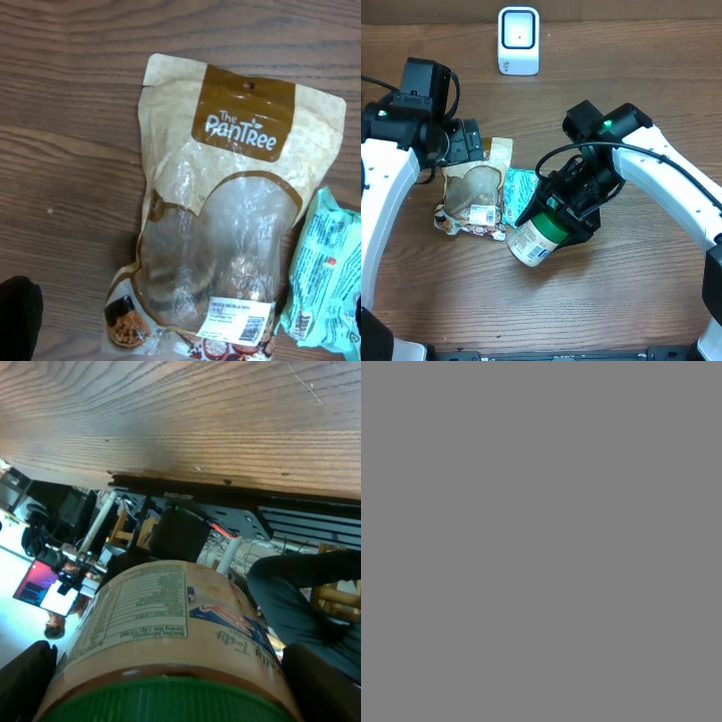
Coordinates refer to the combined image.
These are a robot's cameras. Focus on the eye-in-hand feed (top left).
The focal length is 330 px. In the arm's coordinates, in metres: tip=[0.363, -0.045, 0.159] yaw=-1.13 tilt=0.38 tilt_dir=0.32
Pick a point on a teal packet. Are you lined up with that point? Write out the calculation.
Teal packet: pixel (339, 265)
Spot straight below the gripper: (184, 215)
Error right in the picture ≈ 0.115 m
Error up in the picture ≈ -0.039 m
Picture right, in the arm's axes = (cos(yaw), sin(yaw)) = (cos(-1.13), sin(-1.13)) = (0.427, -0.904)
Picture up, in the arm's axes = (-sin(yaw), cos(yaw)) = (0.904, 0.427)
Move = error right × picture right + error up × picture up = 0.115 × (0.427, -0.904) + (-0.039) × (0.904, 0.427) = (0.014, -0.121) m
Goal = tip + move = (0.363, -0.045) + (0.014, -0.121) = (0.377, -0.166) m
Distance to move = √(0.014² + (-0.121)²) = 0.122 m
Lined up (within 0.02 m)? 0.122 ≥ 0.02, so no
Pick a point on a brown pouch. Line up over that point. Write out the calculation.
Brown pouch: pixel (223, 202)
Spot straight below the gripper: (184, 215)
Error right in the picture ≈ 0.029 m
Error up in the picture ≈ 0.007 m
Picture right, in the arm's axes = (cos(yaw), sin(yaw)) = (cos(-1.13), sin(-1.13)) = (0.427, -0.904)
Picture up, in the arm's axes = (-sin(yaw), cos(yaw)) = (0.904, 0.427)
Move = error right × picture right + error up × picture up = 0.029 × (0.427, -0.904) + 0.007 × (0.904, 0.427) = (0.019, -0.023) m
Goal = tip + move = (0.363, -0.045) + (0.019, -0.023) = (0.382, -0.068) m
Distance to move = √(0.019² + (-0.023)²) = 0.030 m
Already lined up (within 0.02 m)? 0.030 ≥ 0.02, so no
